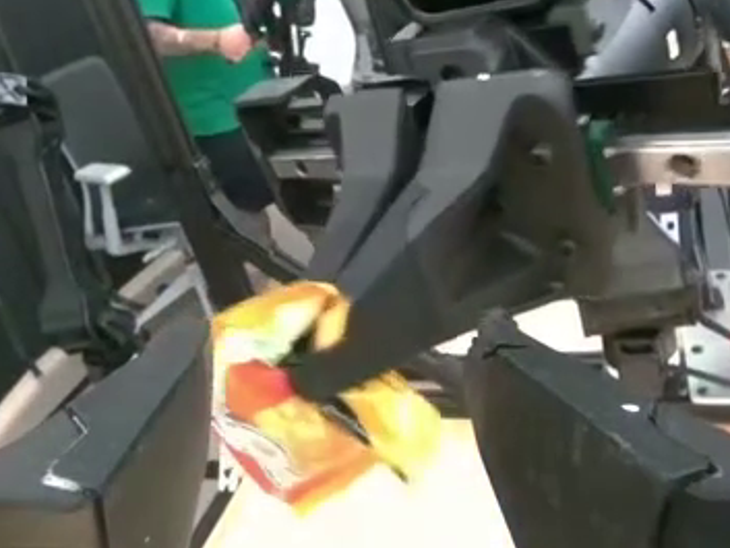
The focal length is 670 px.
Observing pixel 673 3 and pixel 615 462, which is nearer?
pixel 615 462

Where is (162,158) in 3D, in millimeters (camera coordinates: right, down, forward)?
(-188, -107, 602)

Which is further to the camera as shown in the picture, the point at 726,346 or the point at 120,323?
the point at 120,323

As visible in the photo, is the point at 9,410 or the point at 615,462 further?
the point at 9,410

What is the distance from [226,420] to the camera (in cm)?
13.7

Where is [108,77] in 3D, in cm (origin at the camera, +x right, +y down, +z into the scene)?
(-106.4, -81.4, 265.5)

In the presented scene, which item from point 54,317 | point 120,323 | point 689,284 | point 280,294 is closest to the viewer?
point 280,294

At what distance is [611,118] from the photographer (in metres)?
0.155

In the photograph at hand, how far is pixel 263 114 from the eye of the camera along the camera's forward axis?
220 millimetres

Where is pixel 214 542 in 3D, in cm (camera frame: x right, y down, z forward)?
(-13.8, 24.4, 60.9)

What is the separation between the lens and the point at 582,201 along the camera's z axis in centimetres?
15.2

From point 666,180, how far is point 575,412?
9.1 cm

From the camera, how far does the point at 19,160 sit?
71.1cm

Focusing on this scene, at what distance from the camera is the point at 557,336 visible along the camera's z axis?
0.725 m

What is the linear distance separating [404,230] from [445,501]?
487mm

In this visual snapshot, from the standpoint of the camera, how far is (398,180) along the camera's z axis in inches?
6.39

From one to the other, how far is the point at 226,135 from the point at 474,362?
6.104 ft

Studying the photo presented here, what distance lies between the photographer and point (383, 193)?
0.159m

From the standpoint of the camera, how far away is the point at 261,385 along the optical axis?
0.433 feet

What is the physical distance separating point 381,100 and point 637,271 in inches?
15.92

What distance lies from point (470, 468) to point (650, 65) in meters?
0.483

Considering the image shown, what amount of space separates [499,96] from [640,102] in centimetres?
3.1

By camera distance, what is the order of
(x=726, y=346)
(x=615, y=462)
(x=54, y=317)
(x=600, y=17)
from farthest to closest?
1. (x=54, y=317)
2. (x=726, y=346)
3. (x=600, y=17)
4. (x=615, y=462)
